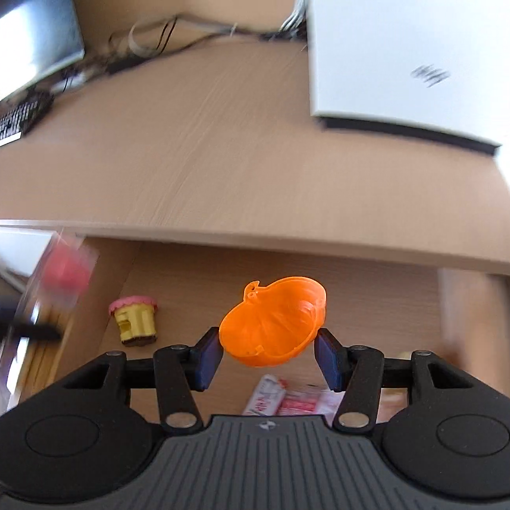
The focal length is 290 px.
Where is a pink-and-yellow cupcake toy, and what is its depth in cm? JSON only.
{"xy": [134, 320], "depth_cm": 30.3}
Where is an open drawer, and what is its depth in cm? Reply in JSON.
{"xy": [185, 283], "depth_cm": 34.6}
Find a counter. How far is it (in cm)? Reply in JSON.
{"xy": [245, 156], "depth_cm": 27.5}
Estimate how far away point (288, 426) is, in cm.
5.6
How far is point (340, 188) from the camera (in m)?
0.24
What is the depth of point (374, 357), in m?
0.09
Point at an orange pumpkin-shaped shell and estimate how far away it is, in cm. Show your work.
Position in the image: (274, 320)
Endpoints: (243, 364), (305, 277)
Apparent size = sqrt((305 - 243)^2 + (364 - 277)^2) = 107 px
Actual size: about 5.0 cm
Distance from the camera = focal length * actual size / apparent size = 290 * 5.0 / 107 = 13.6 cm
